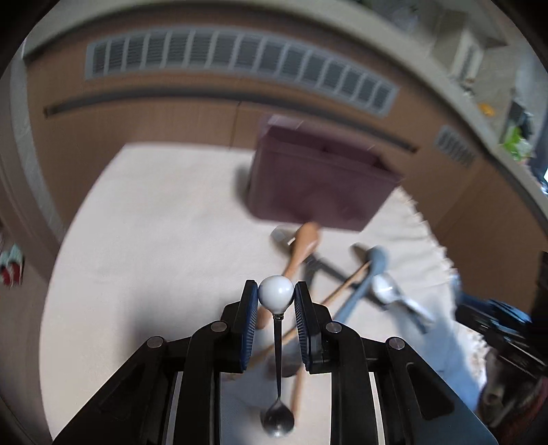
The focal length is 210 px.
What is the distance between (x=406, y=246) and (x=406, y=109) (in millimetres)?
298

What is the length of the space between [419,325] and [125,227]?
385 millimetres

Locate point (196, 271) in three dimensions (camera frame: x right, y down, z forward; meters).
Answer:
(-0.076, 0.039, 0.193)

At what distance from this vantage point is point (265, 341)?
0.545 feet

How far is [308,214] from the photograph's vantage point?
0.261m

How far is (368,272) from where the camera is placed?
242 mm

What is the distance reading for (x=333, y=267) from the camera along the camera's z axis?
0.240m

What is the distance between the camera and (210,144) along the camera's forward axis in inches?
13.86

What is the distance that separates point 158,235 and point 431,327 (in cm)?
36.8

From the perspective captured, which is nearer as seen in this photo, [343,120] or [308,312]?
[308,312]

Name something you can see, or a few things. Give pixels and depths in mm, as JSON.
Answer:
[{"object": "tablecloth", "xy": [154, 246], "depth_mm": 196}, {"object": "small spoon", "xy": [276, 297], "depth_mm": 114}]

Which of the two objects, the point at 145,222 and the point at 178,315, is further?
the point at 145,222

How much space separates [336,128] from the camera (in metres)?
0.367

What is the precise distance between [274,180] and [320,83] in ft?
0.747

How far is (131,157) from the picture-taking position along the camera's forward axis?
0.276 meters

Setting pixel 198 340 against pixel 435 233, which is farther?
pixel 435 233

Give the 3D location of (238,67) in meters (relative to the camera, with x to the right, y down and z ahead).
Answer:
(-0.056, -0.257, 0.253)

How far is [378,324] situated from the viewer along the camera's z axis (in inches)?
7.94
